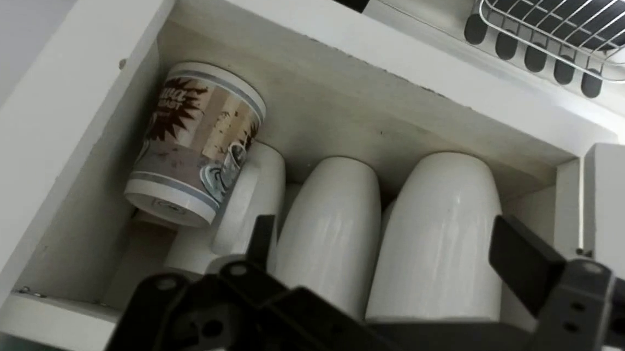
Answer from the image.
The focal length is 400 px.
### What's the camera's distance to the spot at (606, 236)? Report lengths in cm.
24.9

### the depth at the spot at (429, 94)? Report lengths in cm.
28.0

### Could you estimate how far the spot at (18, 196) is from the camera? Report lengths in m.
0.184

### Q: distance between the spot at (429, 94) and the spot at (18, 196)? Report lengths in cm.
24.6

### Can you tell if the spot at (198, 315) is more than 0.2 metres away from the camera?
no

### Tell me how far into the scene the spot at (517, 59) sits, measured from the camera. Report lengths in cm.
72.1

